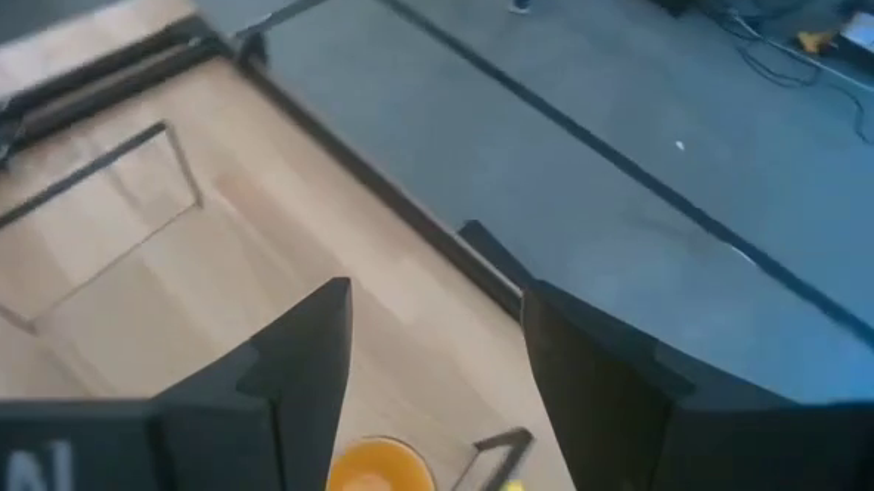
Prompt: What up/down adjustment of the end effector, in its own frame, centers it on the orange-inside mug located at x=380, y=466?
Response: 26.7 cm down

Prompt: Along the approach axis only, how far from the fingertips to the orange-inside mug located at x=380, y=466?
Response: roughly 20.2 cm

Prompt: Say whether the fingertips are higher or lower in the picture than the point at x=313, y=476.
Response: higher

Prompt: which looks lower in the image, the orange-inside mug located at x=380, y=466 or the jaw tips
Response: the orange-inside mug located at x=380, y=466

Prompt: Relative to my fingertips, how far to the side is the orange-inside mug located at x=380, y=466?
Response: 2.8 cm left

